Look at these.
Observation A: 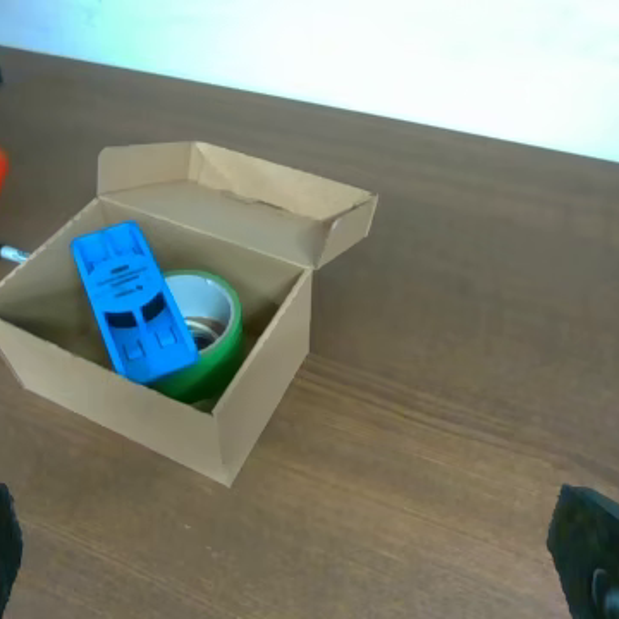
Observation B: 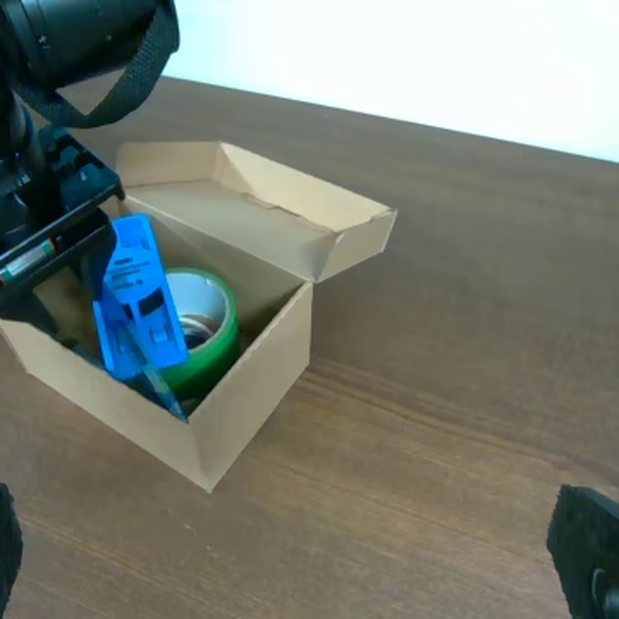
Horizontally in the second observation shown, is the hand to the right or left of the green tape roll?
Right.

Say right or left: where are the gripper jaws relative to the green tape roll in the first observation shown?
Right.

